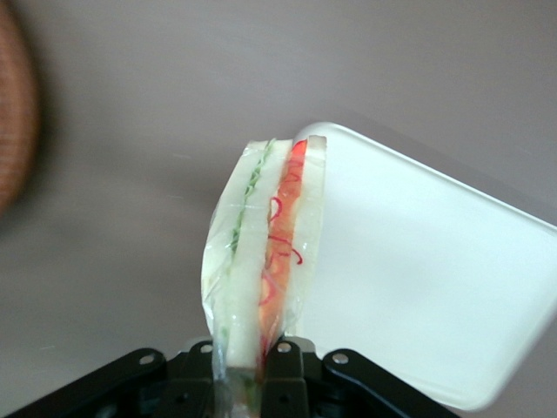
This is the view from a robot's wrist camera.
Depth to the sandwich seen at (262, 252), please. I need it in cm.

12.7

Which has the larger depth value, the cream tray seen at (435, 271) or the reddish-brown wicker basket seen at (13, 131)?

cream tray

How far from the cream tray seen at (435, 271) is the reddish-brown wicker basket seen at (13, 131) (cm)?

44.0

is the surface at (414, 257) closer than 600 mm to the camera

yes

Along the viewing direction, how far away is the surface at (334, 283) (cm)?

39.3

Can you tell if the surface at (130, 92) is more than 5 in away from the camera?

yes

